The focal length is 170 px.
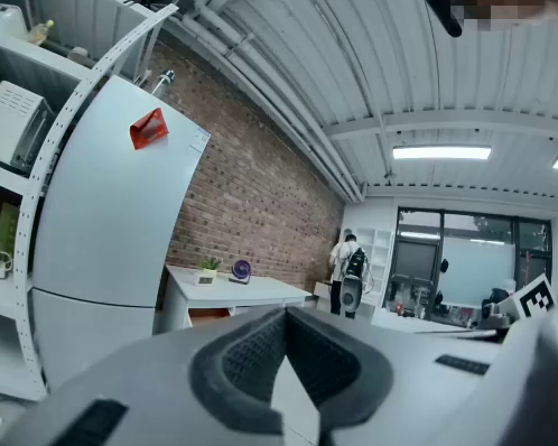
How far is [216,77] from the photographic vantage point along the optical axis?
49.60 inches

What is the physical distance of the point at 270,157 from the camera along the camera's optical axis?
1.867m

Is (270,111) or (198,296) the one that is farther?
(270,111)

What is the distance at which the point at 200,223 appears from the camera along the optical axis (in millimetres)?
1335

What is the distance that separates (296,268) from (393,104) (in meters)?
2.466

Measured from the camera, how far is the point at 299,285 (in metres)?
2.528

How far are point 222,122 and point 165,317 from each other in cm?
167.3

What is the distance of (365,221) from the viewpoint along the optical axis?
3.259 metres

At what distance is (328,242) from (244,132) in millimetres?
2421

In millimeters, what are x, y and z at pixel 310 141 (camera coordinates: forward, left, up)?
(2013, -401, 1036)

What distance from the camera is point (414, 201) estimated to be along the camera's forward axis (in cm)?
289.7

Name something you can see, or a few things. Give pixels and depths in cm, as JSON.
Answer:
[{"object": "desk", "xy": [225, 288], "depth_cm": 106.8}]

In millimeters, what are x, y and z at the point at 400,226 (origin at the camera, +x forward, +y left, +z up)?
(3068, -2534, -69)

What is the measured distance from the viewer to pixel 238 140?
5.017 ft

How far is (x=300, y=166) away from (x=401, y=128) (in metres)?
1.360

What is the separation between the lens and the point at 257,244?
182.3 cm

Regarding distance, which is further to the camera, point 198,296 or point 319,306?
point 319,306

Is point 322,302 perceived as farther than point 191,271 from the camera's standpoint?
Yes
